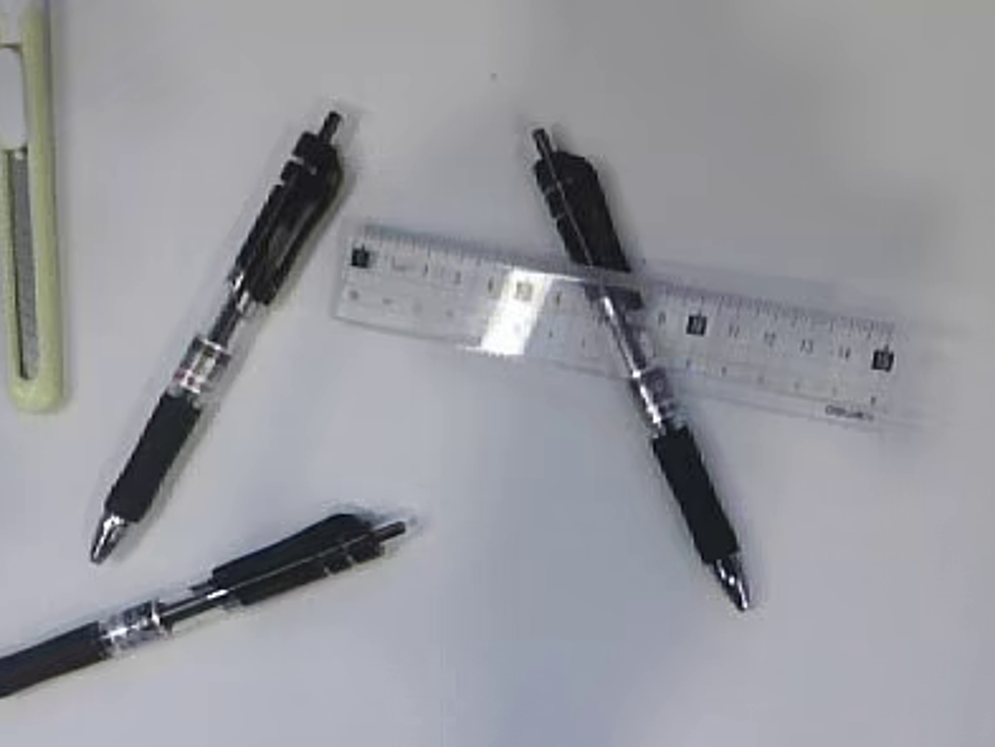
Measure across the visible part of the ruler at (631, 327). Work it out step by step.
Actual size ≈ 16.2 cm
Endpoints: (340, 273), (900, 378)
Size in pixels = √((900 − 340)² + (378 − 273)²) = 570 px
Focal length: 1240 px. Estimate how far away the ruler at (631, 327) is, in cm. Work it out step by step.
Distance = focal length × actual size ÷ size in pixels = 1240 × 16.2 ÷ 570 = 35.2 cm
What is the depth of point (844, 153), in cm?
34.8
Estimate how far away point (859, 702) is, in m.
0.348
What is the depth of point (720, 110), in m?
0.352
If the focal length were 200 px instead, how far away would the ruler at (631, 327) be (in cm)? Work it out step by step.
Distance = focal length × actual size ÷ size in pixels = 200 × 16.2 ÷ 570 = 5.7 cm
